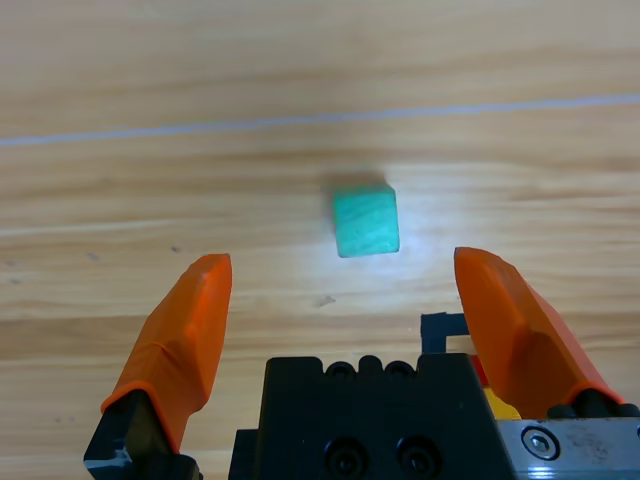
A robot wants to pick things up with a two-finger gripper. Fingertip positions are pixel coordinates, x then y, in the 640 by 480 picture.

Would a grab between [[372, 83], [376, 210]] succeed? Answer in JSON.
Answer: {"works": false, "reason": "finger_hits_object"}

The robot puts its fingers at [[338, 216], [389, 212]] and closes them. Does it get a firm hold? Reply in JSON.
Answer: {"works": false, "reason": "finger_hits_object"}

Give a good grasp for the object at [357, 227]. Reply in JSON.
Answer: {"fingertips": [[319, 219], [406, 209]]}

